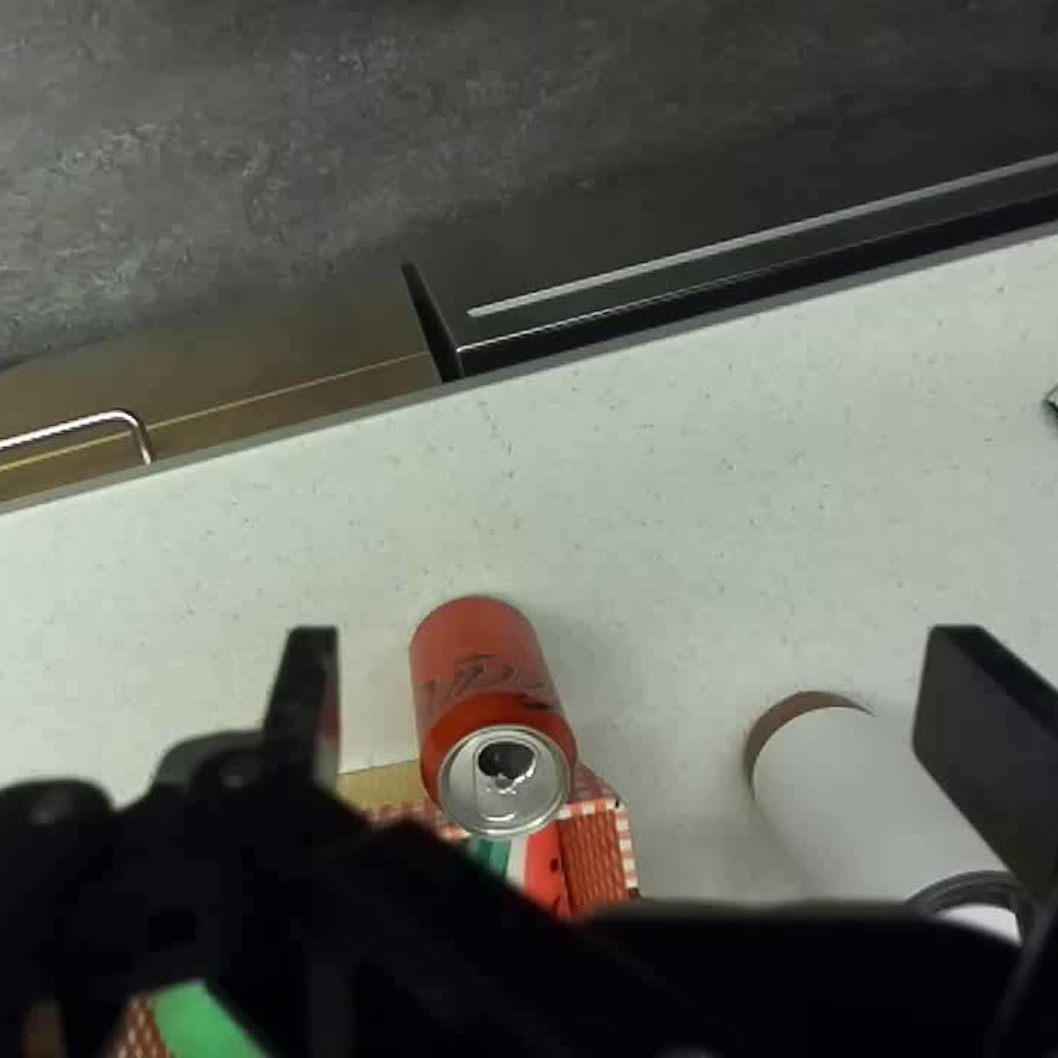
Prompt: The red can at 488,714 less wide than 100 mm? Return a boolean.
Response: True

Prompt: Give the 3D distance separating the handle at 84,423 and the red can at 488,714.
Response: 13.7 in.

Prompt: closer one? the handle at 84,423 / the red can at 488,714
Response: The red can.

